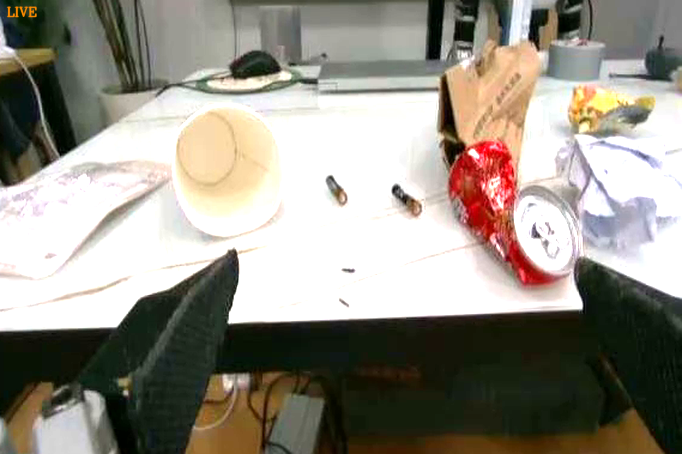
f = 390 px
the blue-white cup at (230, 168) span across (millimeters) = 90
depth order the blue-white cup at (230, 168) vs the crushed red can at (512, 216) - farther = blue-white cup
